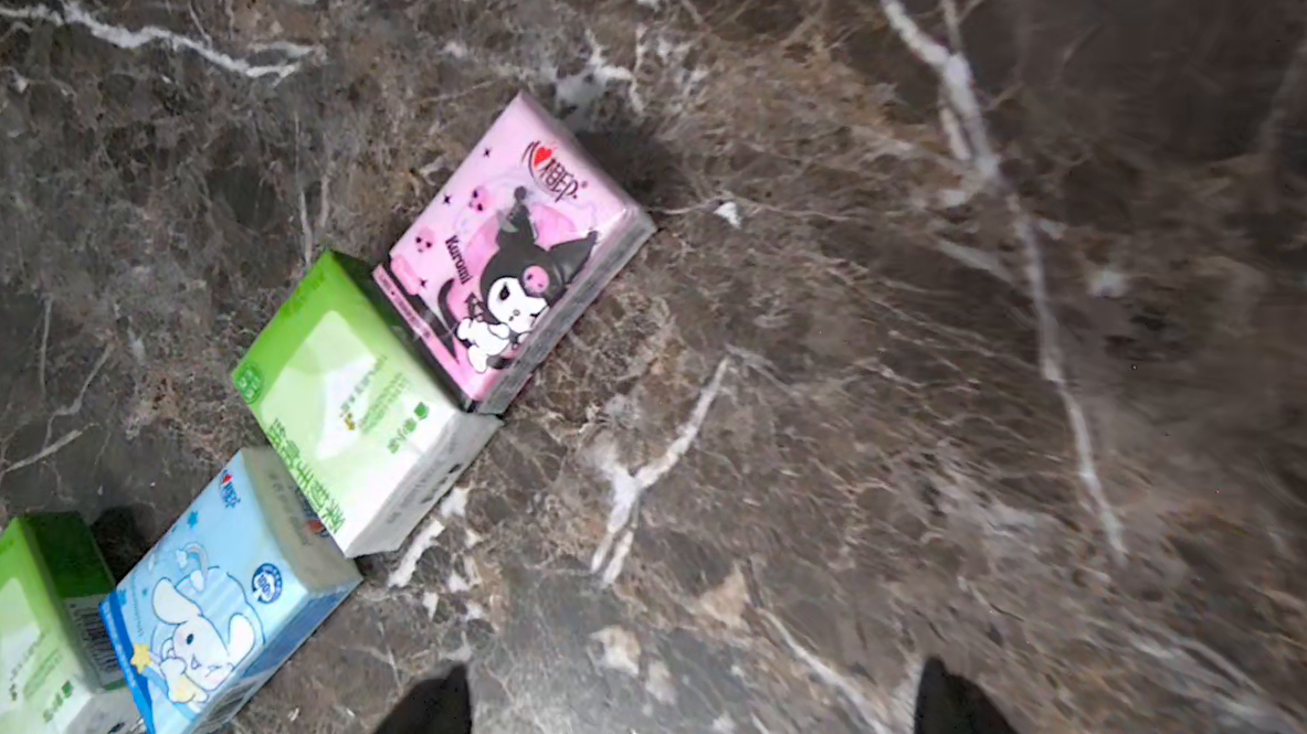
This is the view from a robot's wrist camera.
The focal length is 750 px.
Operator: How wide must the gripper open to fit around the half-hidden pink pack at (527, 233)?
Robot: about 7.0cm
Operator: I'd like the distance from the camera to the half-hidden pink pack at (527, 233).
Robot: about 21.0cm
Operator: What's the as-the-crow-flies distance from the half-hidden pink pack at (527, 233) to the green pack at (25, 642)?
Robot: about 21.6cm
